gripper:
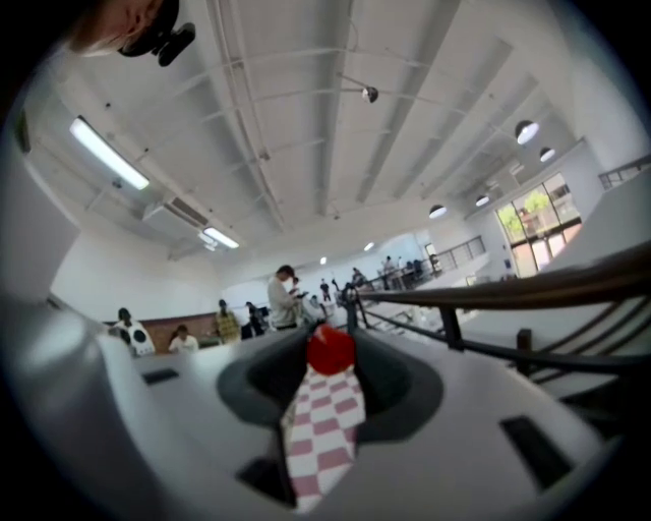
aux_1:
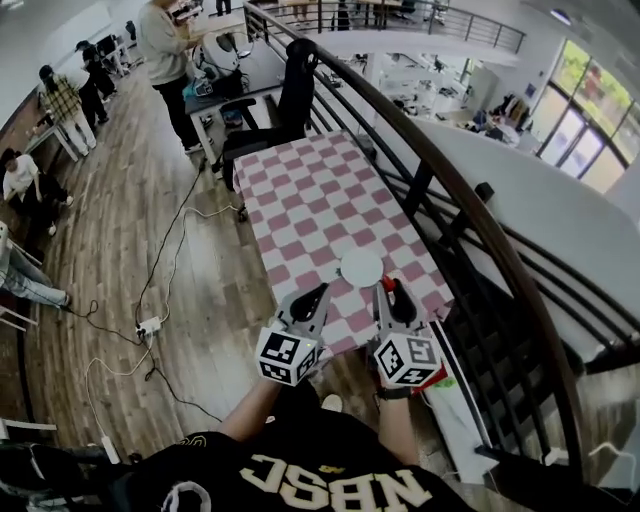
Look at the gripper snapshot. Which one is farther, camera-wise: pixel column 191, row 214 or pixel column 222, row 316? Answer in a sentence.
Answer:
The more distant is pixel column 222, row 316.
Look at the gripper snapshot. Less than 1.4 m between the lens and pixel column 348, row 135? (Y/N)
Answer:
N
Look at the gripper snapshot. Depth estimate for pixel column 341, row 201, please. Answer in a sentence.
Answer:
That's 5.52 m.
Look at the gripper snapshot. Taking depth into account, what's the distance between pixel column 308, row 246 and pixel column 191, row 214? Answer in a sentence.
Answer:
That's roughly 3.74 m.
